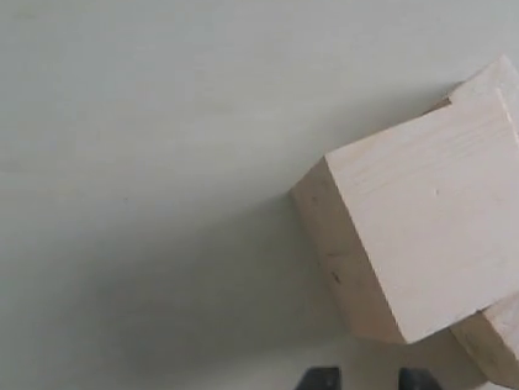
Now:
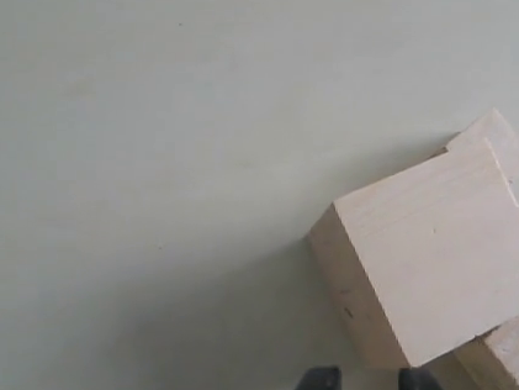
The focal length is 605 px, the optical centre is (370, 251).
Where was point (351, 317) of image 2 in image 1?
[340, 283]
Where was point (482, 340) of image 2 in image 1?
[482, 313]
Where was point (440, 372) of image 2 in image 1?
[432, 341]
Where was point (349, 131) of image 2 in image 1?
[342, 75]
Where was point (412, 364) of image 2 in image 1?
[407, 340]
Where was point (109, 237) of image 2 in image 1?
[69, 185]
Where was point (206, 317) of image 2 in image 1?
[179, 278]
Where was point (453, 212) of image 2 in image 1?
[458, 172]
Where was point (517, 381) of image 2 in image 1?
[516, 357]
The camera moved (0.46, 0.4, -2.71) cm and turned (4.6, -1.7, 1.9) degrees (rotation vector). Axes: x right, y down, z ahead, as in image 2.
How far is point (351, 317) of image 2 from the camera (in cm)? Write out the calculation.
Same point in image 1: (340, 283)
Lens distortion: small
Corrected for the turn = (340, 283) rotated by (-4.6, 1.7, -1.9) degrees = (360, 333)
Parallax in y = 333 - 317 = 16 px
Pixels from centre = 333 - 251 = 82 px
Depth = (focal length * move down - pixels from centre * move ahead) / parallax = (605 * 0.4 - 82 * (-2.71)) / 16 = (242 - (-222.22)) / 16 = 464.22 / 16 = 29.0 cm
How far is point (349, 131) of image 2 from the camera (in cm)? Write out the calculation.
Same point in image 1: (342, 75)
Lens distortion: small
Corrected for the turn = (342, 75) rotated by (-4.6, 1.7, -1.9) degrees = (355, 127)
Parallax in x = 355 - 349 = 6 px, too small to triangulate
Estimated depth: about 34.2 cm
